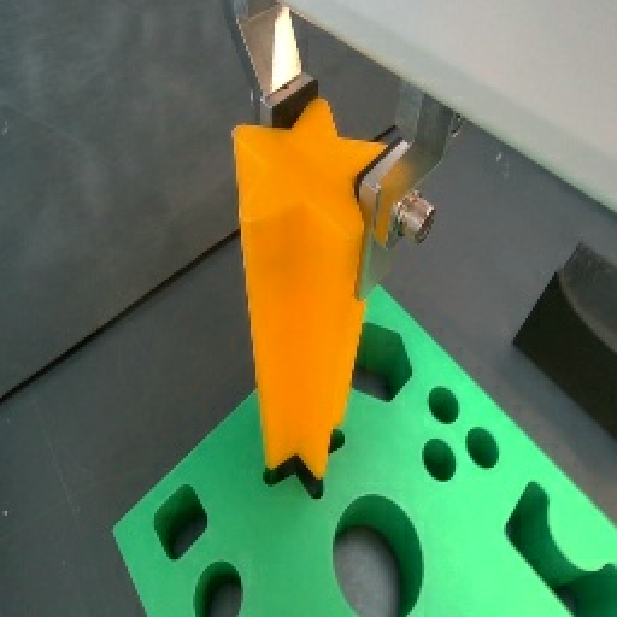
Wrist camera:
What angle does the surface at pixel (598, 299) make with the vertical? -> 39°
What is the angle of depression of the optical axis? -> 51°
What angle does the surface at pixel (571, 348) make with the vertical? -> 0°
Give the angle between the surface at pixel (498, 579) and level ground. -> 1°
